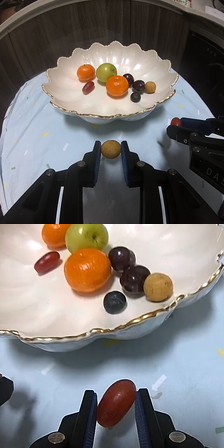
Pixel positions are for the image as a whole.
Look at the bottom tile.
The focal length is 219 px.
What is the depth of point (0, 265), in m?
0.233
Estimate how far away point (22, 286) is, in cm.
23.8
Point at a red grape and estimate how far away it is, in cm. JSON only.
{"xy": [116, 402], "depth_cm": 11.7}
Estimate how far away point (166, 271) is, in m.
0.222
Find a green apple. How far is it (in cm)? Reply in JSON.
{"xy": [86, 235], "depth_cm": 21.3}
